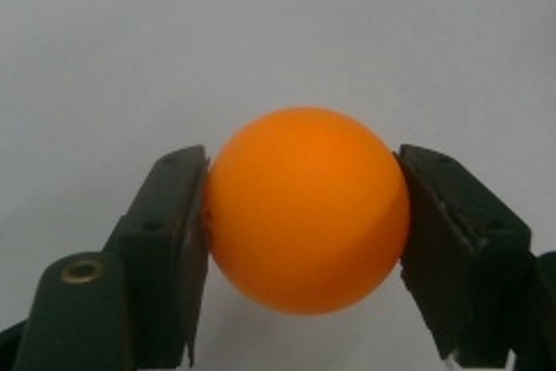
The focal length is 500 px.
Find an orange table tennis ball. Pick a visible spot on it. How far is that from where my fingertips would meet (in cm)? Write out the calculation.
Where the fingertips would meet: pixel (296, 188), depth ~ 11.4 cm
Orange table tennis ball: pixel (305, 195), depth ~ 7.1 cm
Forward = object depth - fingertip depth = 7.1 - 11.4 = -4.3 cm
Right of the fingertips ~ -0.2 cm
Down from the fingertips ~ -0.2 cm
Distance = sqrt(forward**2 + right**2 + down**2) = sqrt((-4.3)**2 + (-0.2)**2 + (-0.2)**2) = 4.3 cm
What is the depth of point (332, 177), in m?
0.071
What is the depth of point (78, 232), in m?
0.144
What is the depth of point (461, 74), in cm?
21.7
